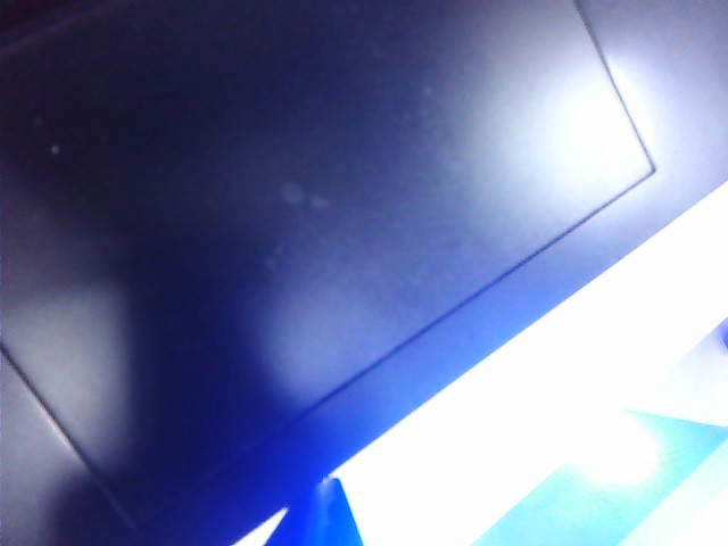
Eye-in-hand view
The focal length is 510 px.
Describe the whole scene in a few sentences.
A dark, smooth surface with a thin outlined rectangular shape fills most of the view at a tilt, with blurry light reflections on it. Along the lower right is a very bright white band, with pale blue areas beyond it. The picture has a strong blue tint and little fine detail.
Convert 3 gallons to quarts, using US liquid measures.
3 US gallons is 12 quarts.
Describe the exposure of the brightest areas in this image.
Overexposed and washed out to white.
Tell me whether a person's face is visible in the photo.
No, there is no face visible in the photo.
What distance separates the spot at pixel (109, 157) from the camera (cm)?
7.1 centimeters
